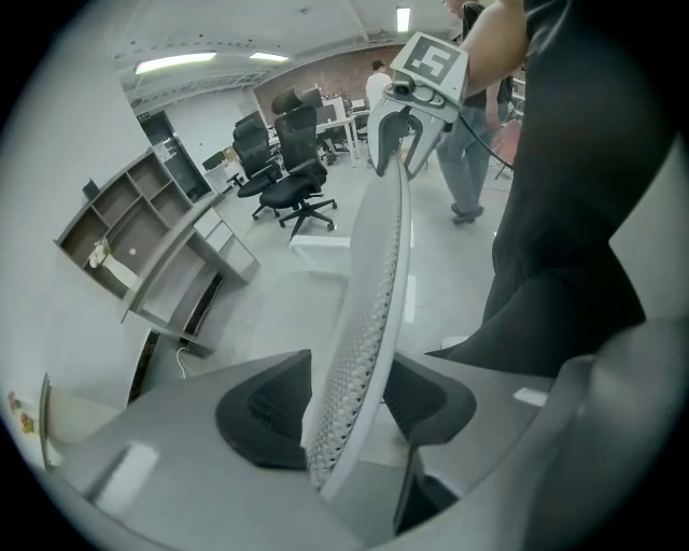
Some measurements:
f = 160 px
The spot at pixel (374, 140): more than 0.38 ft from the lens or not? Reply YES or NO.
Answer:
YES
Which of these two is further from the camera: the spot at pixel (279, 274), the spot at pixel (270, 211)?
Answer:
the spot at pixel (270, 211)
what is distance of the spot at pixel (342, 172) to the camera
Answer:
7.7 ft
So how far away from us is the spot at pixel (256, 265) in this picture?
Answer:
4.7 ft
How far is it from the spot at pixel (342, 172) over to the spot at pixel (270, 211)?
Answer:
4.2 ft
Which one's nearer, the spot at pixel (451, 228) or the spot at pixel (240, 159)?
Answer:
the spot at pixel (451, 228)
